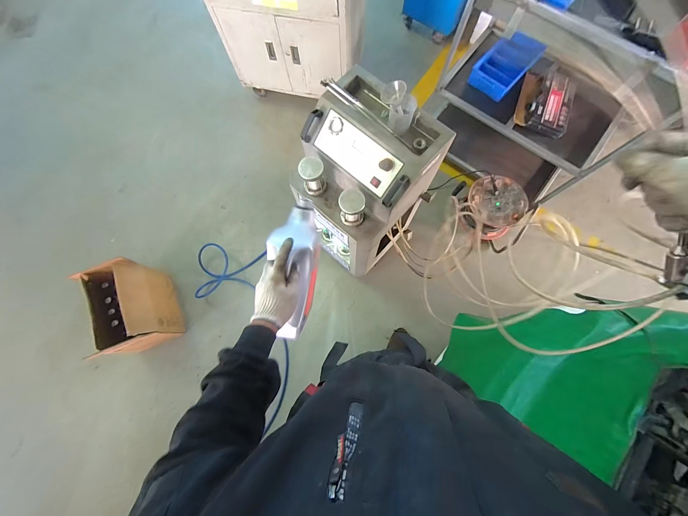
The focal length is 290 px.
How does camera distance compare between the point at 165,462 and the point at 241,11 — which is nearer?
the point at 165,462

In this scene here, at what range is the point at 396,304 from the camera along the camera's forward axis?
1.60 meters

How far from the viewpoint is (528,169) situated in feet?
5.86

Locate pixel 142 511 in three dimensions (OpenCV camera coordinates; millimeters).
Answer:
(-213, 267, 304)

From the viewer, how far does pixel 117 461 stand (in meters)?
1.46

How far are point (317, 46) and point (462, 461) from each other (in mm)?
1863

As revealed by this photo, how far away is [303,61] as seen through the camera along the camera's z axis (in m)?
1.66

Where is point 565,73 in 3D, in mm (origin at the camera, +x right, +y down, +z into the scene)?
(1006, -837, 1313)

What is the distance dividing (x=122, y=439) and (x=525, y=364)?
6.226 feet

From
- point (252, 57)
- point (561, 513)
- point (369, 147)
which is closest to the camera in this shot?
point (561, 513)

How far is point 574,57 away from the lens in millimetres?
1256

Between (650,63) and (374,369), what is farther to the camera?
(650,63)

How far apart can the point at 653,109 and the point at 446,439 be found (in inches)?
52.47

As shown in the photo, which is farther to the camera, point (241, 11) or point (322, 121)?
point (241, 11)

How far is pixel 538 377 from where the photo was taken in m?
0.81

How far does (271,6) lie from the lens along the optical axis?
140.3cm

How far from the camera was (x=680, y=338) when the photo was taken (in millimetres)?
768

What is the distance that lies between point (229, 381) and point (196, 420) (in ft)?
0.20

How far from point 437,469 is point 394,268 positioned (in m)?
1.37

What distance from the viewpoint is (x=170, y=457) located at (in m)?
0.37

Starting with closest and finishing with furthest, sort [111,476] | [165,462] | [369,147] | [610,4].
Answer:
[165,462]
[369,147]
[610,4]
[111,476]

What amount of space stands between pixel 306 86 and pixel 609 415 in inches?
79.60

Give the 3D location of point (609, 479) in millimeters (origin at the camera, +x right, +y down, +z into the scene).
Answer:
(620, 518, 677)
